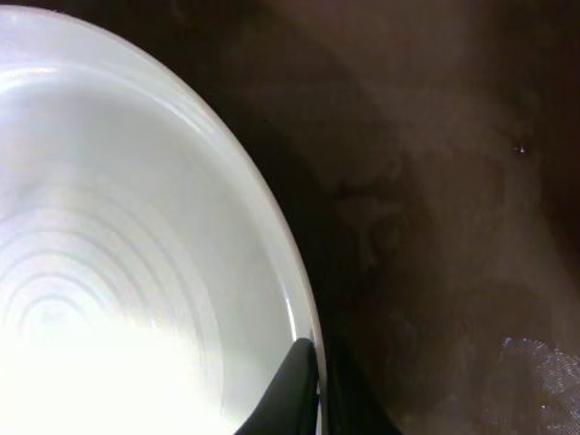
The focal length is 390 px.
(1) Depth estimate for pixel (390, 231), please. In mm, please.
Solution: About 96 mm.
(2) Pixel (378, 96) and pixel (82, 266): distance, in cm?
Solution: About 10.1 cm.
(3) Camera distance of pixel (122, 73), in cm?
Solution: About 10.9 cm.
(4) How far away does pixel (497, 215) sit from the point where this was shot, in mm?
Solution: About 88 mm.
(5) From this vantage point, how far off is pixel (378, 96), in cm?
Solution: About 9.5 cm.
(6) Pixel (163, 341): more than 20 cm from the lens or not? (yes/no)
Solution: No.
